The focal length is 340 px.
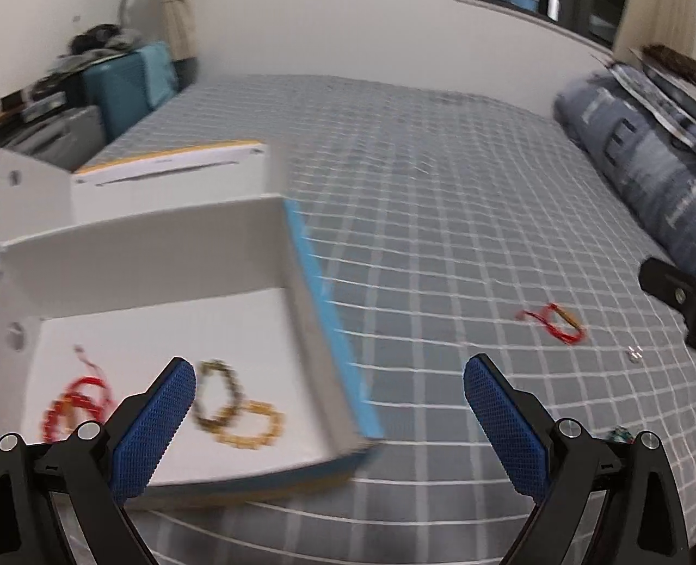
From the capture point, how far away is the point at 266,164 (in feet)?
1.64

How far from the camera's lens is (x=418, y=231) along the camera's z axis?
496 millimetres

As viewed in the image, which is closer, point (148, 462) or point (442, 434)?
point (148, 462)

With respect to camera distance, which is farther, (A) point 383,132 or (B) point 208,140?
(A) point 383,132

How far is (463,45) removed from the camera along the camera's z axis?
3.013 ft

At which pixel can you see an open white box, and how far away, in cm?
[244, 261], 33.2 cm

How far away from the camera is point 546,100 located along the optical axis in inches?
39.08

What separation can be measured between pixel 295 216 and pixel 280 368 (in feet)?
0.46

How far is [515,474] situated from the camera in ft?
0.23

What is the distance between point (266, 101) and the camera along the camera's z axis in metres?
0.91

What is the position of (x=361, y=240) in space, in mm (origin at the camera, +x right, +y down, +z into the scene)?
(18, -59, 463)

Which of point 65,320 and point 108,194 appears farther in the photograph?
point 108,194

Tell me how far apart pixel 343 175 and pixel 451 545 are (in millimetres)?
600

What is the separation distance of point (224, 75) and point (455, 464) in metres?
1.40

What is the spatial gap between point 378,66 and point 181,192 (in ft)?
3.02

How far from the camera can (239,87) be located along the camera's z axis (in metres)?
0.98

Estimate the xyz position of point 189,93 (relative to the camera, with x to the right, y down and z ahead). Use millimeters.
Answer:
(-552, -665, 948)

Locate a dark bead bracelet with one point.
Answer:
[222, 394]

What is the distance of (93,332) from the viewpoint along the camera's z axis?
292 mm
